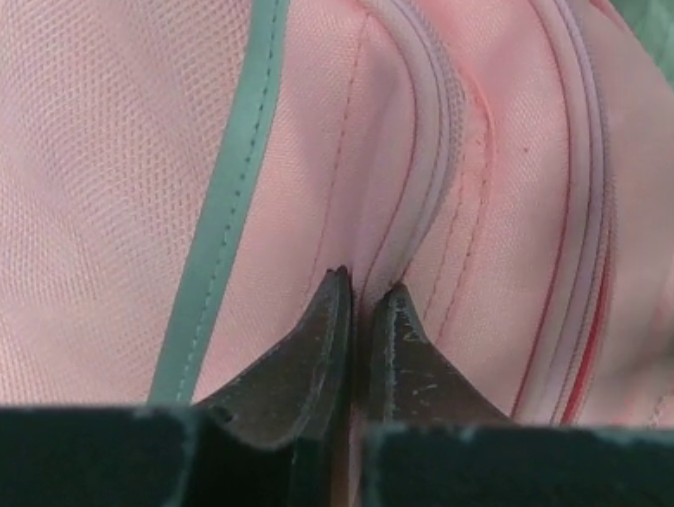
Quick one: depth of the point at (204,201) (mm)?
Approximately 159 millimeters.

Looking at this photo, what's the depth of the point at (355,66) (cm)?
Approximately 14.2 centimeters.

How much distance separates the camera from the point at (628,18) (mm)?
Approximately 314 millimeters.

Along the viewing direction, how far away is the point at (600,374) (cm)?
Approximately 15.2 centimeters.

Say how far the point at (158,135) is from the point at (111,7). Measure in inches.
Approximately 1.2 inches.

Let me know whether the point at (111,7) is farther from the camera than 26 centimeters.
No.

